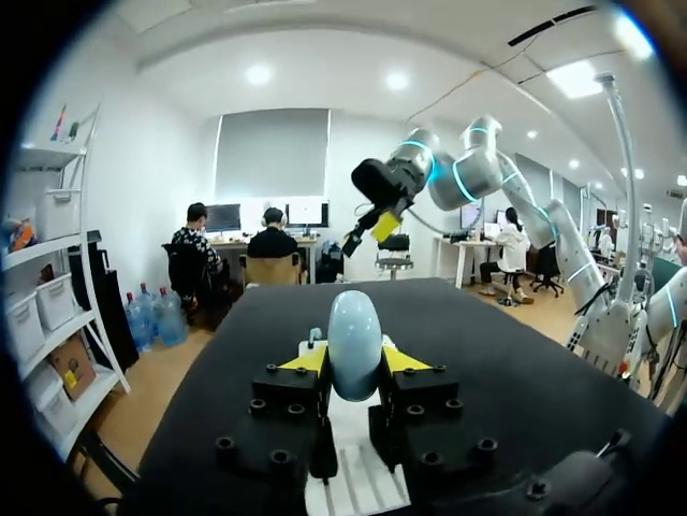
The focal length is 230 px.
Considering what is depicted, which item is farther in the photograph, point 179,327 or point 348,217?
point 348,217

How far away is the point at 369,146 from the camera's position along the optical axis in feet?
9.167

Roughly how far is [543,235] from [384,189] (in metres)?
0.582

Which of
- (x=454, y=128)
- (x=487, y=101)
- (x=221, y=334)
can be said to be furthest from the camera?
(x=454, y=128)

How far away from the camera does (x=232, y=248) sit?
7.291 ft

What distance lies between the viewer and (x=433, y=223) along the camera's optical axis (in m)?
2.926

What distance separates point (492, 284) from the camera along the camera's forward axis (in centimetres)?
271.8

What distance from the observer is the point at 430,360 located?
1.064ft

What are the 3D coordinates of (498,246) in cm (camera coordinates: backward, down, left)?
(-228.3, -18.5, -170.2)

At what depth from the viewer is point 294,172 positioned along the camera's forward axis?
8.744 feet

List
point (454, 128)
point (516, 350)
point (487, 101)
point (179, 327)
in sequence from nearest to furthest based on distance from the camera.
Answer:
point (516, 350)
point (179, 327)
point (487, 101)
point (454, 128)

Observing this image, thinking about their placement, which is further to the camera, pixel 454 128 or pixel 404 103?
pixel 454 128

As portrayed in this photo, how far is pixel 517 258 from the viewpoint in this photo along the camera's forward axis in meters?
2.102

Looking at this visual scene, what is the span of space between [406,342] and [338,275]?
2.337 m

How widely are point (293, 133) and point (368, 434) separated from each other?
3.135 meters

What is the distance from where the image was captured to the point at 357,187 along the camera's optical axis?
1.310 ft

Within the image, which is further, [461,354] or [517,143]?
[517,143]

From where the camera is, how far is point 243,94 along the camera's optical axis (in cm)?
186.8

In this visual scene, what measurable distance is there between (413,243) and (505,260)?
4.120ft

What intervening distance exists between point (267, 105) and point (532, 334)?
3314 mm

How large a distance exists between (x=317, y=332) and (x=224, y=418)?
0.656ft

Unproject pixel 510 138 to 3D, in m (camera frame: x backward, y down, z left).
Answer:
(-2.666, -2.058, -2.586)

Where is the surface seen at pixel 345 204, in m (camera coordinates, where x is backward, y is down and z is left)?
(-2.858, -0.742, 0.121)
